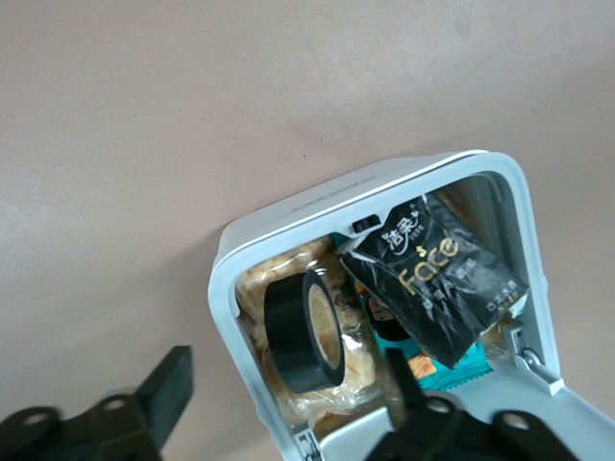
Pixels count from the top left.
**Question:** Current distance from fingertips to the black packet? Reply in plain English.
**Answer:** Roughly 3.1 inches.

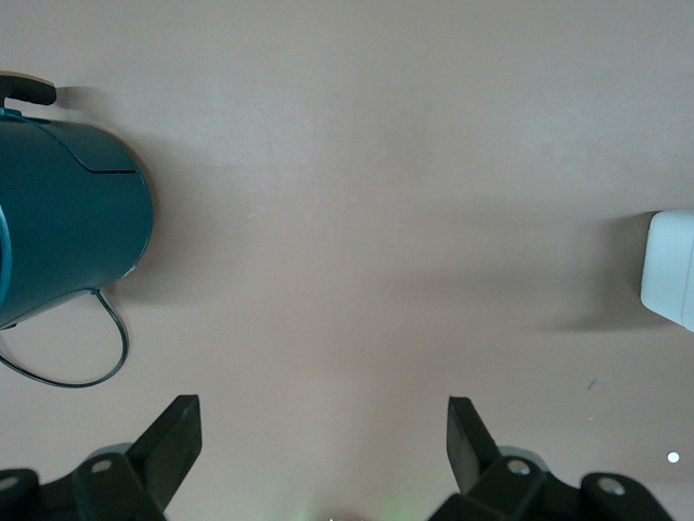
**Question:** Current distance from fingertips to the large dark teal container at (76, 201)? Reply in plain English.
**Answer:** Roughly 16.4 inches.

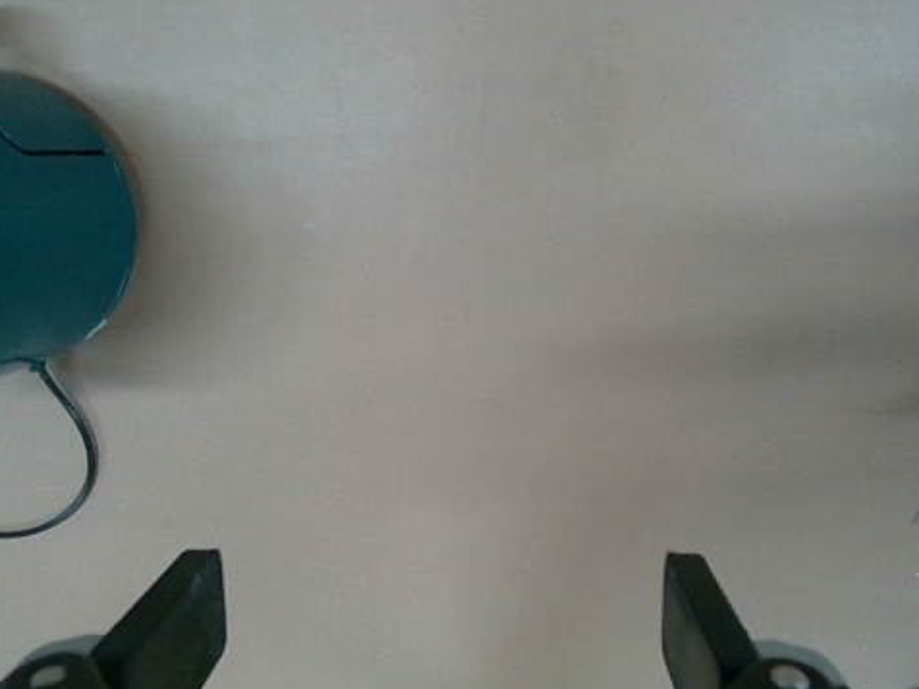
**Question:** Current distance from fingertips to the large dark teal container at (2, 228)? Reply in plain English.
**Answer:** Roughly 16.5 inches.

